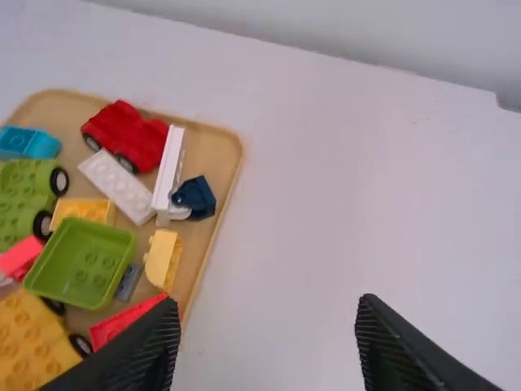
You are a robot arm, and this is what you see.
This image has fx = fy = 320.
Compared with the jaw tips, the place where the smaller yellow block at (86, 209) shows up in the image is higher.
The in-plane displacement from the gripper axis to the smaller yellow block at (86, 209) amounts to 16.9 cm left and 6.6 cm down.
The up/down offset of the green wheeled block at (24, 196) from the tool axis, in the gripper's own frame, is 5.6 cm down.
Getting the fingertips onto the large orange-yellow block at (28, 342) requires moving 18.2 cm left, 13.0 cm down and 9.6 cm forward.
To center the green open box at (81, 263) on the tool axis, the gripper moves 15.8 cm left and 9.5 cm down.
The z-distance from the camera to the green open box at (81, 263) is 26.8 cm.
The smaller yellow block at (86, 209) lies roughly 26.3 cm from the fingertips.
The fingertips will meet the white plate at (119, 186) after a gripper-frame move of 14.9 cm left, 5.6 cm down and 22.1 cm forward.
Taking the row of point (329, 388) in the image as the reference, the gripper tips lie above it.
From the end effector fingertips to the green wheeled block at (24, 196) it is 30.6 cm.
